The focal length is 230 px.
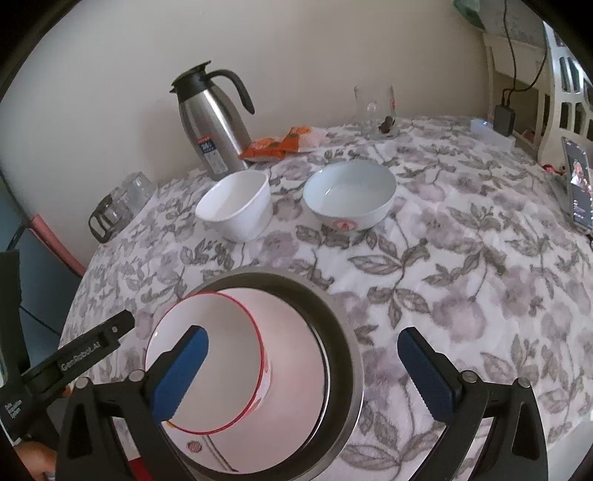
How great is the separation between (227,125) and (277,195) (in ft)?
0.693

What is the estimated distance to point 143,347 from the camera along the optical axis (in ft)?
0.864

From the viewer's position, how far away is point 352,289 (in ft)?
0.771

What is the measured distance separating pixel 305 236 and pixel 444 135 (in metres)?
0.398

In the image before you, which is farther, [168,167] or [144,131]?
[168,167]

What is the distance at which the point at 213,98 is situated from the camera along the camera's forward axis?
0.358 metres

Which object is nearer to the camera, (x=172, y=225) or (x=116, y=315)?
(x=116, y=315)

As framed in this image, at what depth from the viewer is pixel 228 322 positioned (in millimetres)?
175

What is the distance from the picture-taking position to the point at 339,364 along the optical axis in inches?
6.52

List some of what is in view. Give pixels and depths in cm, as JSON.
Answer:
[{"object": "steel plate", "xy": [345, 355], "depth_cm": 16.7}, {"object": "flowered cloth", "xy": [463, 281], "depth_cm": 19.7}, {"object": "flask", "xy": [215, 122], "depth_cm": 38.6}]

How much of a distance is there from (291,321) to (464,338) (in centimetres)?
16.7

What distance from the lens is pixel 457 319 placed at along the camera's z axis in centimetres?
17.8

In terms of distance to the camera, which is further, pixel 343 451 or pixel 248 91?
pixel 248 91

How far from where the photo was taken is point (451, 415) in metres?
0.051

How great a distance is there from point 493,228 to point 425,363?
259 mm

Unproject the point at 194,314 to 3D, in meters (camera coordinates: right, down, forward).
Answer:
(-0.094, 0.047, 0.182)

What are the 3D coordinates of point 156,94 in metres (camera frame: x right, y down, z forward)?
(-0.416, -0.482, 0.424)

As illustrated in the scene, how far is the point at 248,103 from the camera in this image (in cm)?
37.6
